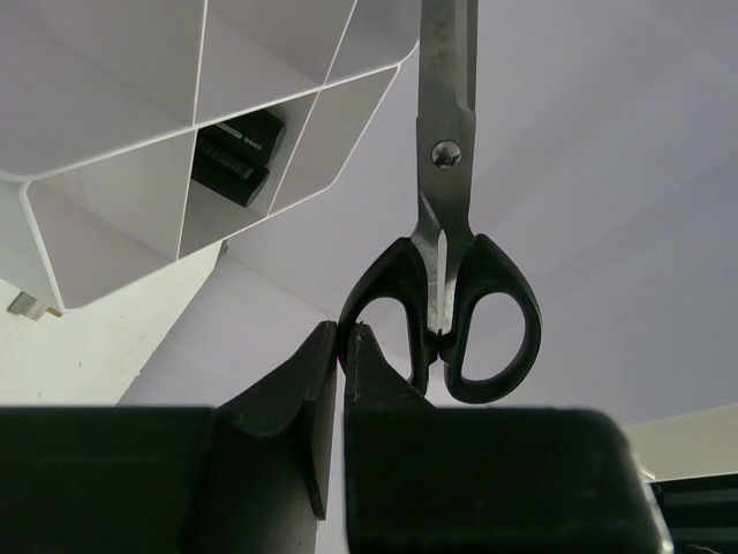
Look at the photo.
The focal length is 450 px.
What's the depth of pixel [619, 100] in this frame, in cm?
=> 50.6 centimeters
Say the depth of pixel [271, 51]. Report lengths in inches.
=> 6.4 inches
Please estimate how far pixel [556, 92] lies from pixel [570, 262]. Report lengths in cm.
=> 27.9 centimeters
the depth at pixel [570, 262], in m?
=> 0.702 meters
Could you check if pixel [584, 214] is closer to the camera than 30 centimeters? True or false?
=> false
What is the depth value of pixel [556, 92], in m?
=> 0.525 meters
